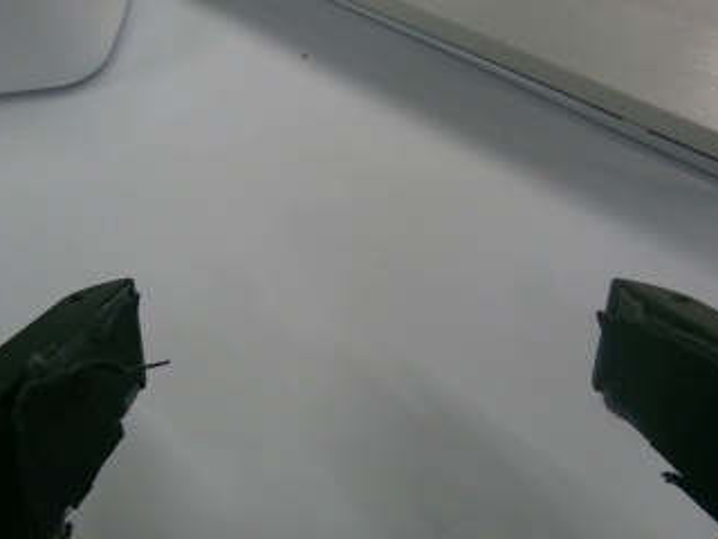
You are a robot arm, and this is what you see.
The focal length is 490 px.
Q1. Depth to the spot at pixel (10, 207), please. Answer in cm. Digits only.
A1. 18.0

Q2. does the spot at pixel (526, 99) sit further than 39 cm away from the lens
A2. Nope.

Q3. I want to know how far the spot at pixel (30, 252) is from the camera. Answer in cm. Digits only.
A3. 16.8

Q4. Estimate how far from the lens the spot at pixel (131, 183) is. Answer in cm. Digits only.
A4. 18.6

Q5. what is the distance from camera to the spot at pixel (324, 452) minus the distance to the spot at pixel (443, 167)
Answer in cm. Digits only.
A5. -5.7

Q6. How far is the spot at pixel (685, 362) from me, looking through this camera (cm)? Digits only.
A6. 7.5

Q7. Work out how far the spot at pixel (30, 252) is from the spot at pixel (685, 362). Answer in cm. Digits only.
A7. 19.3

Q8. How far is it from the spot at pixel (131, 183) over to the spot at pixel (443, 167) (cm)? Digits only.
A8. 12.2

